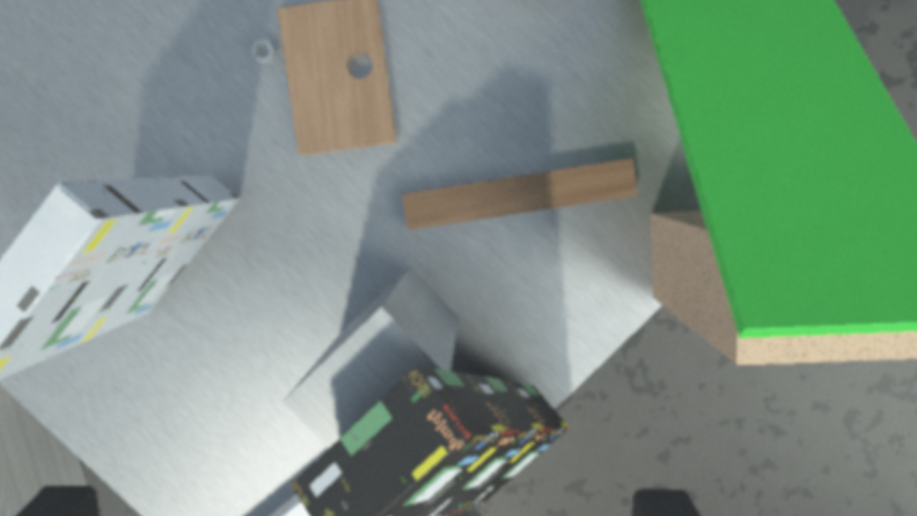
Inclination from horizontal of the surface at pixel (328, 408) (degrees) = 0 deg
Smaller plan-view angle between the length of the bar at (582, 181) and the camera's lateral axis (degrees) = 9 deg
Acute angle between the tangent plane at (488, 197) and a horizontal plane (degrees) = 0 deg
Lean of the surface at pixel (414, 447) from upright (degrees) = 63 deg
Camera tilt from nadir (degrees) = 8 deg
